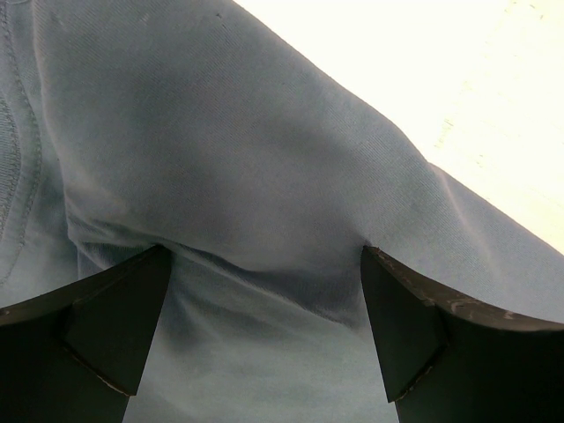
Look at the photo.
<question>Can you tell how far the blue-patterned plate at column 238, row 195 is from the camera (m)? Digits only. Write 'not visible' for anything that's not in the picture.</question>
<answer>not visible</answer>
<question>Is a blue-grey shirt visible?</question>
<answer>Yes</answer>
